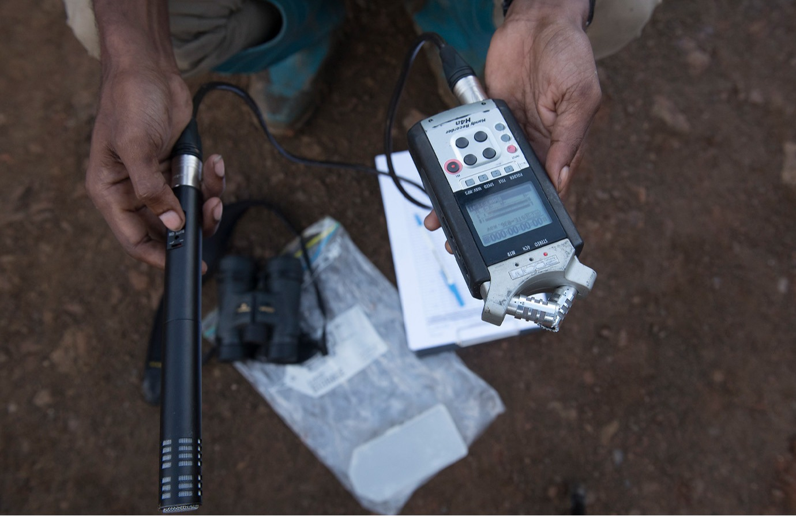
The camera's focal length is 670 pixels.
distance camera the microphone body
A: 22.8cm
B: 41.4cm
B
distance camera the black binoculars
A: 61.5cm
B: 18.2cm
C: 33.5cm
A
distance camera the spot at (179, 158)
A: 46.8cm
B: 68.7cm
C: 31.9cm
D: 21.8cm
A
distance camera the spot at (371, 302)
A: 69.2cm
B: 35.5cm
A
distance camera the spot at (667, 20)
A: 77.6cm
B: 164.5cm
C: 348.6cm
A
